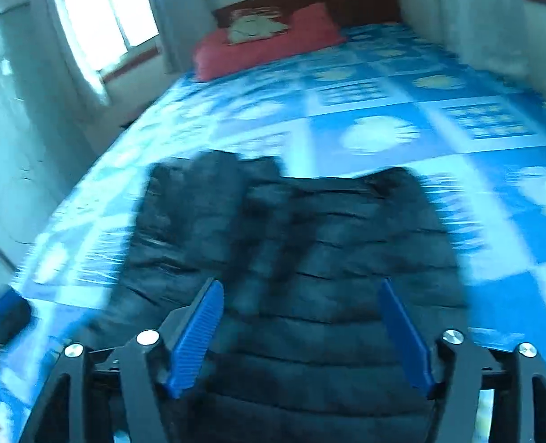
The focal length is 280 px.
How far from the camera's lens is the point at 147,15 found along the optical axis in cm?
156.2

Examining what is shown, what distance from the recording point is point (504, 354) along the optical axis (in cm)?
5.6

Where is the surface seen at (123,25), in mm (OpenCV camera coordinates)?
(-1288, -1566, 1595)

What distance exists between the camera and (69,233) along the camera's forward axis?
0.57 meters

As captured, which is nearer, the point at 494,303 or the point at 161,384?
the point at 161,384

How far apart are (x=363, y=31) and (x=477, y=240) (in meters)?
1.52

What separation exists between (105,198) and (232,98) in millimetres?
546

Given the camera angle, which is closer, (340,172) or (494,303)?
(494,303)

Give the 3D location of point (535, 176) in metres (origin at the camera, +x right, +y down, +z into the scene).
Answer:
(0.402, -0.068, 0.278)

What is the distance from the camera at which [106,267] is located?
1.382 feet

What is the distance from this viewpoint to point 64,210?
0.70m

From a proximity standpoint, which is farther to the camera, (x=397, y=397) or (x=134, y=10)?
(x=134, y=10)

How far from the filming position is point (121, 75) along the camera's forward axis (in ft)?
5.89

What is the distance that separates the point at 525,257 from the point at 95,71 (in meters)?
2.72

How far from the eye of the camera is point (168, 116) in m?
1.01

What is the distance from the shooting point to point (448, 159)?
37.0 centimetres

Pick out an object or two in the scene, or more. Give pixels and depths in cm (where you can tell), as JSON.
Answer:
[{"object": "red pillow", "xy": [266, 42], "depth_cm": 123.6}, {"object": "jacket", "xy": [302, 273]}]

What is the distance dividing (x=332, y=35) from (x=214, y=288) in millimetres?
1504
